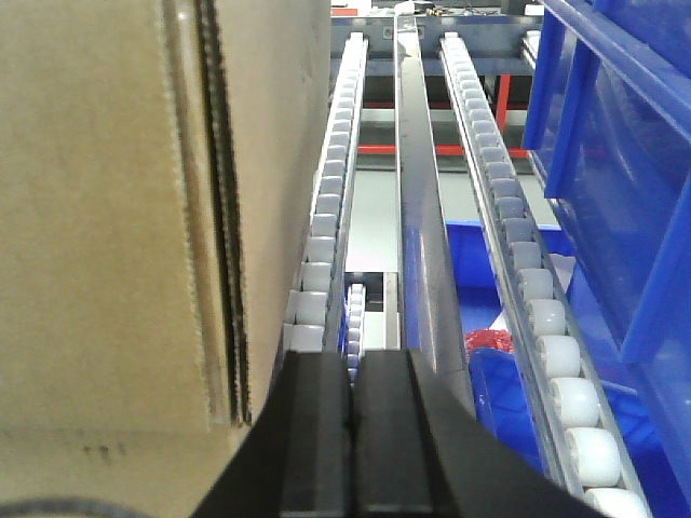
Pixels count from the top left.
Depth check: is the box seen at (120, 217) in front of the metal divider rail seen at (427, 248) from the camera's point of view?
Yes
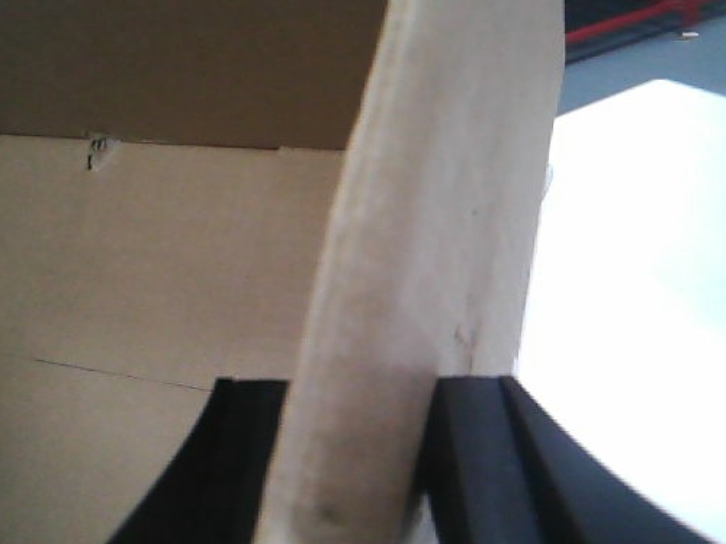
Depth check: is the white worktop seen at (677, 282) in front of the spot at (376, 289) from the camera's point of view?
No
